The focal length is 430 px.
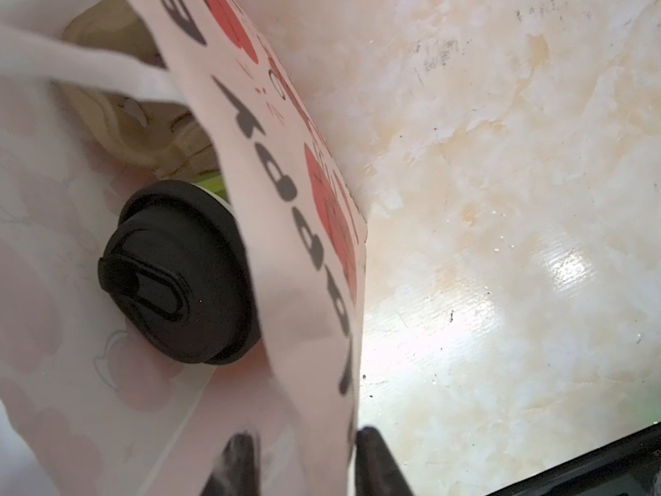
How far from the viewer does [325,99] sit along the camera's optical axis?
0.308 metres

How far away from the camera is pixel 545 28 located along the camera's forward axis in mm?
283

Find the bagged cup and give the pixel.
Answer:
(179, 272)

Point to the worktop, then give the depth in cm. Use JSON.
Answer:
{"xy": [581, 162], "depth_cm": 30.2}

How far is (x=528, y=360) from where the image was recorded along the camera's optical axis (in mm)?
340

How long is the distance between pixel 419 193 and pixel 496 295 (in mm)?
91

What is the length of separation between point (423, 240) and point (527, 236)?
7.2 centimetres

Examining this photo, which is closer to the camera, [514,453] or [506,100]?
[506,100]

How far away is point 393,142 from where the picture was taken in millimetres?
311

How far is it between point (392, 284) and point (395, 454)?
0.132m

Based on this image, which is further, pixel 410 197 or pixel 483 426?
pixel 483 426

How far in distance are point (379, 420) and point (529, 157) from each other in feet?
0.726

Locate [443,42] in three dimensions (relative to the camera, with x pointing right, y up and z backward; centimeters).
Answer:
(7.8, 13.5, -29.1)

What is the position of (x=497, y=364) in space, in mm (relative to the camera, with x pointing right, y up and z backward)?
(124, -79, -344)

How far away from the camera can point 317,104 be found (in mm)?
310

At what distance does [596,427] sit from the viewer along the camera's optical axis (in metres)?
0.348

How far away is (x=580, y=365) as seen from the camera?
0.337m

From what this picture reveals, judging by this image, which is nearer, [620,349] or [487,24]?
[487,24]

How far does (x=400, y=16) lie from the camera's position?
0.290 metres
